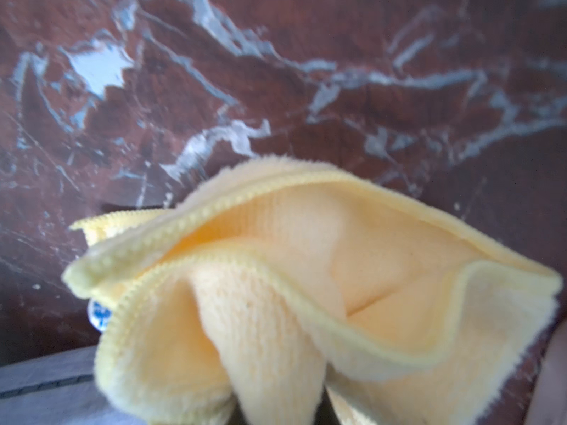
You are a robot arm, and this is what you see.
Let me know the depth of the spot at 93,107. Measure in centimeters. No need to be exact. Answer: 9 cm
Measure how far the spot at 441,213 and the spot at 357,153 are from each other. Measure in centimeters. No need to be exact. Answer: 4 cm
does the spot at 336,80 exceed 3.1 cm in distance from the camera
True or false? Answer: true
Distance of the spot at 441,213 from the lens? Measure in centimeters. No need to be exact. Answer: 8 cm
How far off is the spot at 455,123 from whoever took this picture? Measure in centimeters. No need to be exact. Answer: 8 cm
